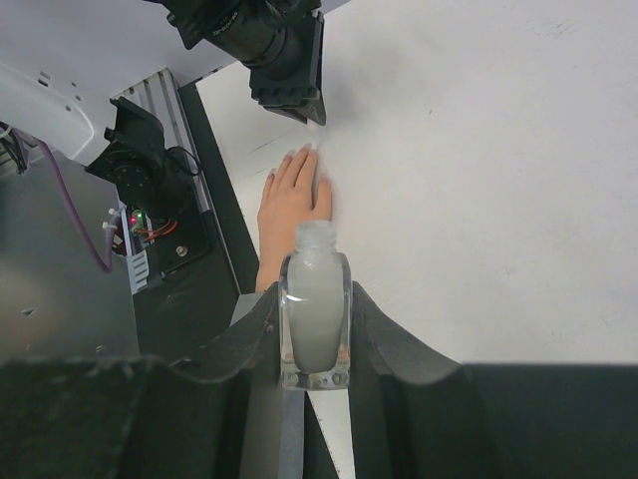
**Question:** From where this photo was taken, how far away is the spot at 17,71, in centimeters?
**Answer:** 33.1 centimeters.

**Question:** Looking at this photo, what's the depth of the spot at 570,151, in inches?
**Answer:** 16.4 inches.

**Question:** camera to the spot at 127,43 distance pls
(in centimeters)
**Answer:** 63.9 centimeters.

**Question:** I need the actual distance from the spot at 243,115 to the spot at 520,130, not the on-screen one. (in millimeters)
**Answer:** 380 millimeters.

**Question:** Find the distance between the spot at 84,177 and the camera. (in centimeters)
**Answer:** 61.8 centimeters.

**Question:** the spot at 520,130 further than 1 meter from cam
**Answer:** Nope.

